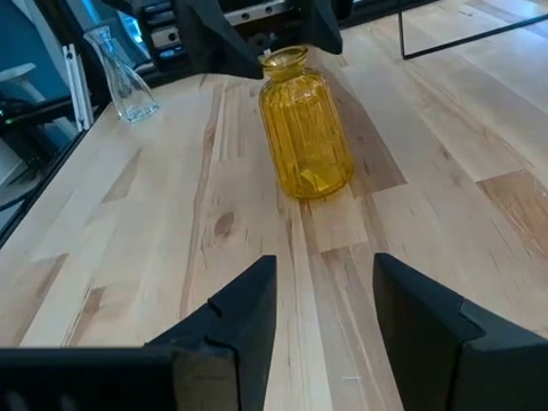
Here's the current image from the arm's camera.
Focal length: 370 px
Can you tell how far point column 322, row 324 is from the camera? ~21.7cm
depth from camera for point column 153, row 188 ~40.3cm
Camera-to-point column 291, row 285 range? ~24.6cm
